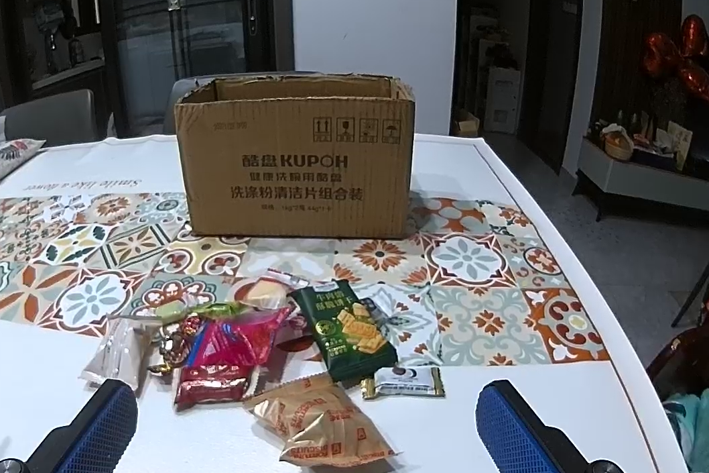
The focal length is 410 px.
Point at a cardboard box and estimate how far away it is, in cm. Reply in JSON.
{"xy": [280, 155], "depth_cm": 38.9}
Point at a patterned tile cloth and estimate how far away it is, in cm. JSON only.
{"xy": [474, 288], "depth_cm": 36.4}
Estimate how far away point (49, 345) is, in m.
0.310
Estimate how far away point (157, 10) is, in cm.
142.6
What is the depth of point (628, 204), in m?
1.984
